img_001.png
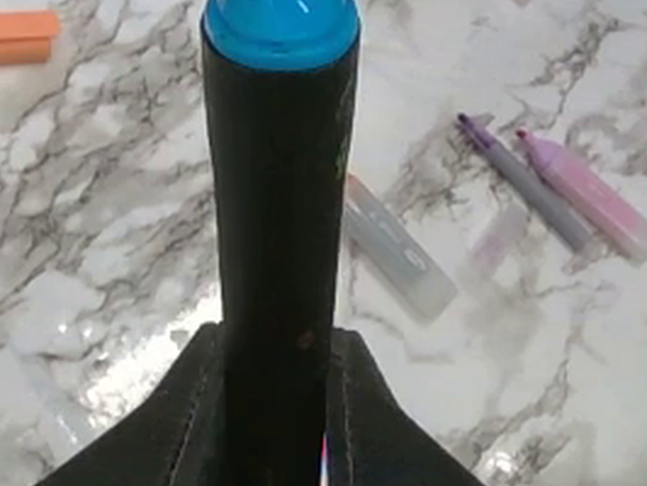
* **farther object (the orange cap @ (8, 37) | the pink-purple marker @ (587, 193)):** pink-purple marker
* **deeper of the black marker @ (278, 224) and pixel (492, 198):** pixel (492, 198)
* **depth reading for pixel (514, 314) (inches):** 19.5
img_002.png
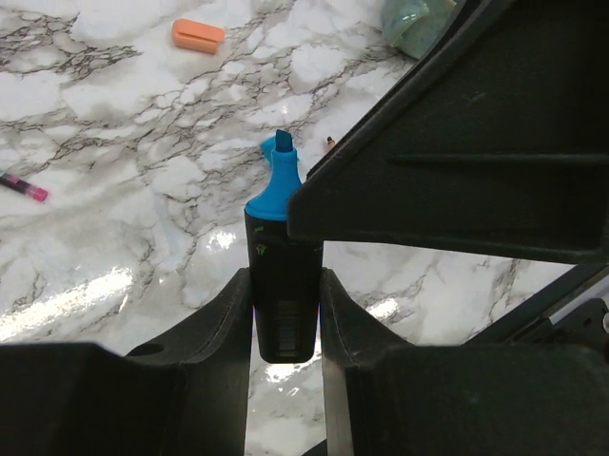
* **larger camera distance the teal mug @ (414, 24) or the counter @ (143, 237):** teal mug
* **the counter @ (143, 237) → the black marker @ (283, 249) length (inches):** 8.5
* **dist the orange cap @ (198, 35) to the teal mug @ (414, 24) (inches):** 8.4
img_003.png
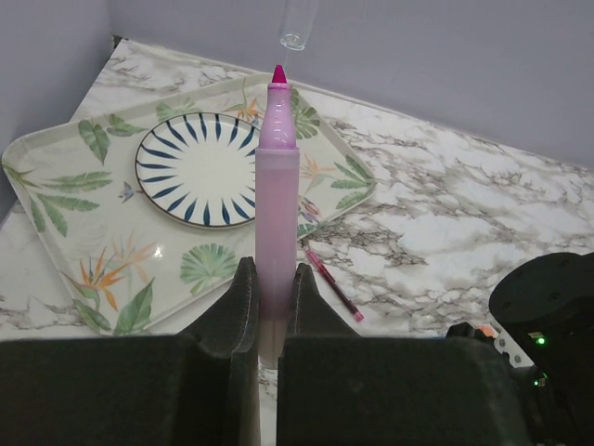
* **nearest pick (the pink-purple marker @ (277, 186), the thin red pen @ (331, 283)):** pink-purple marker
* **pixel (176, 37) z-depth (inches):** 25.5
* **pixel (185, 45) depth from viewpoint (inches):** 25.9
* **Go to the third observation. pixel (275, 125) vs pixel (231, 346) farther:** pixel (275, 125)
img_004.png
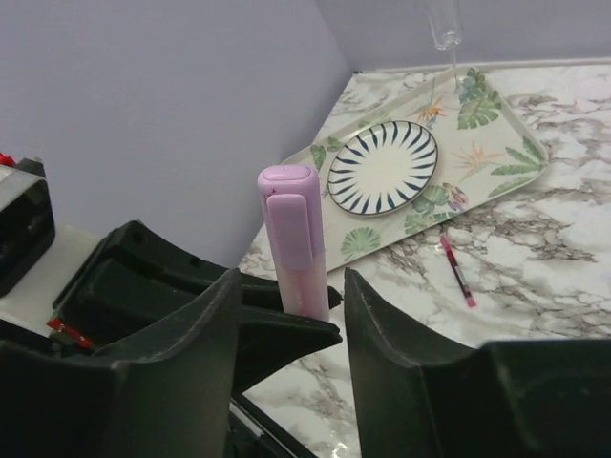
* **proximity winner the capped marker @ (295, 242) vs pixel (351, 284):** pixel (351, 284)
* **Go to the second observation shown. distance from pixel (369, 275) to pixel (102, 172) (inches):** 9.9
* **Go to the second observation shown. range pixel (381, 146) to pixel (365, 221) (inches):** 0.8
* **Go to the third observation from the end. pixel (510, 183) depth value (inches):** 3.8
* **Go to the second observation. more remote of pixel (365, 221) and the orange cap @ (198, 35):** orange cap @ (198, 35)
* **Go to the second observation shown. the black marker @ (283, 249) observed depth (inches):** 4.9
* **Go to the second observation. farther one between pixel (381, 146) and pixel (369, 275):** pixel (369, 275)
